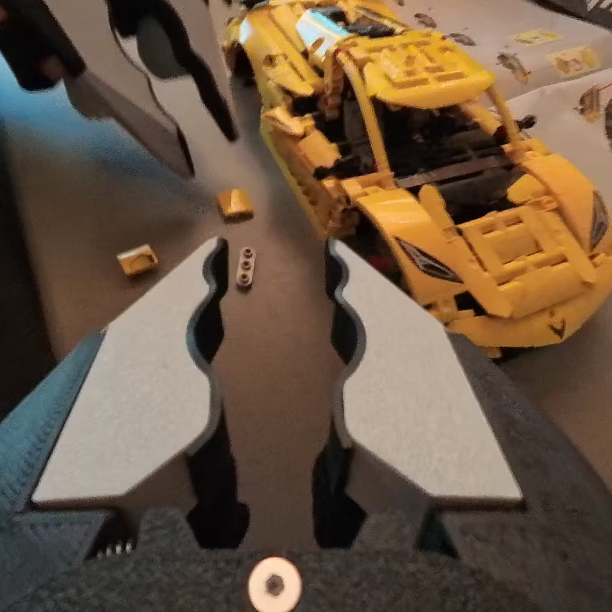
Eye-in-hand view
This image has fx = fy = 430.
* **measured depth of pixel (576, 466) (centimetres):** 7
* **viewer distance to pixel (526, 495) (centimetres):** 7
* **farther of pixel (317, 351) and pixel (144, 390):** pixel (317, 351)
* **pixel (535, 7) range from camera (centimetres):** 41
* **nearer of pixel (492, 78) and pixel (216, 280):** pixel (216, 280)
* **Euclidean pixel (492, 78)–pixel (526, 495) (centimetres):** 21
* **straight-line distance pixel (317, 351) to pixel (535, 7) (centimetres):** 42
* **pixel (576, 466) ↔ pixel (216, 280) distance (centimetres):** 9
